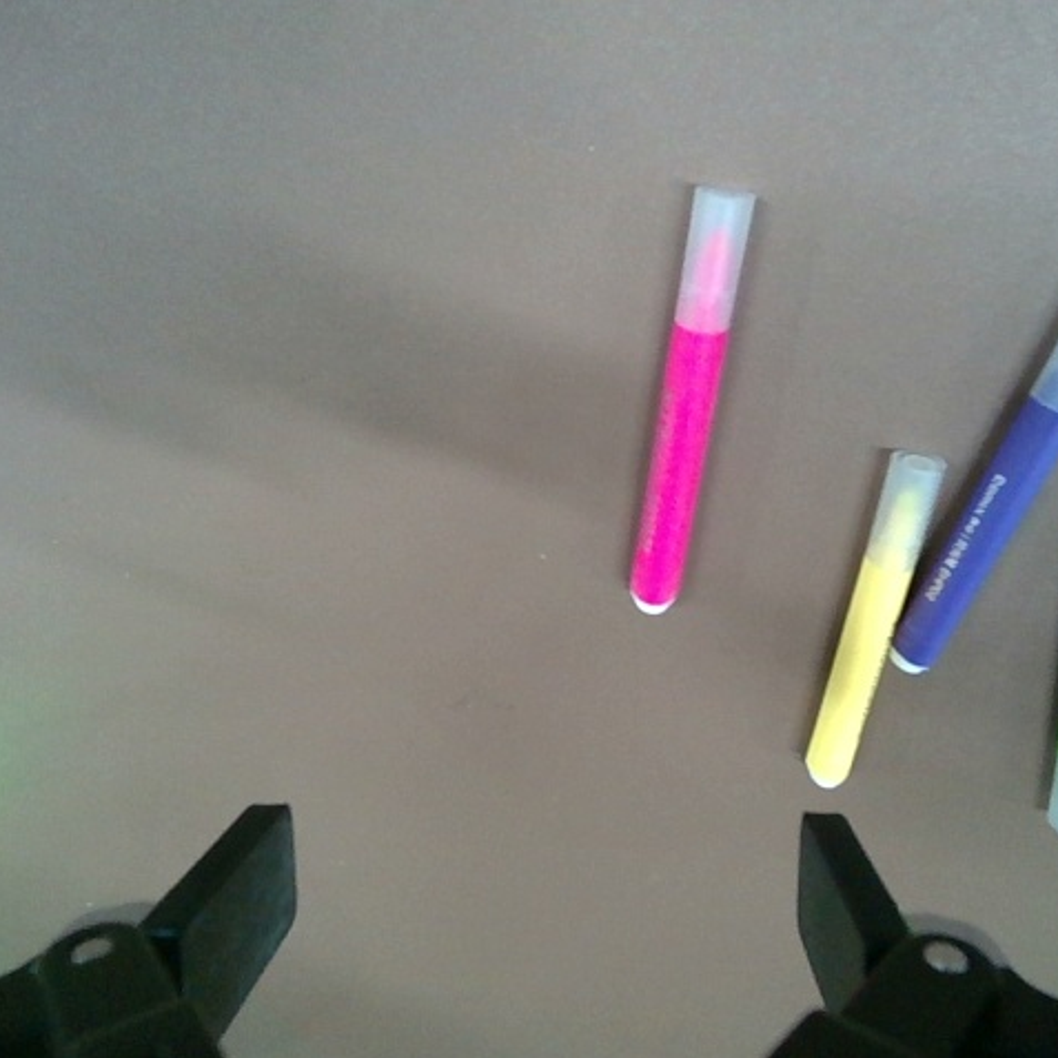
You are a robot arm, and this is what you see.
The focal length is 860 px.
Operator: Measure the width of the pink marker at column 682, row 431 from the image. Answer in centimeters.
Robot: Around 1.6 centimeters, I'd say.
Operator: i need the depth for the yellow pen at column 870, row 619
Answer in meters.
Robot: Somewhere near 0.275 meters.
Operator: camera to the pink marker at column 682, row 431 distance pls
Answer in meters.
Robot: Estimated at 0.250 meters.
